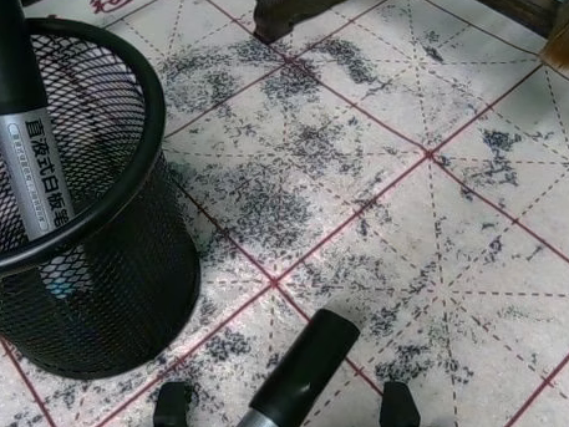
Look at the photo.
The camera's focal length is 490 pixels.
distance camera to the pen holder at (101,305): 5.5 in.
the marker at (283,392) vs the spot at pixel (369,113) nearer camera: The marker at (283,392).
camera-to-spot at pixel (548,164) distance: 9.5 in.
lens-to-spot at pixel (49,166) distance: 5.3 in.
the spot at pixel (455,182)/the spot at pixel (44,304) farther from lens: The spot at pixel (455,182).
the spot at pixel (528,186) z distance from camera: 9.2 in.
3D distance between the marker at (283,392) and the pen holder at (101,305): 2.7 in.
depth reading for the spot at pixel (443,90): 10.6 in.
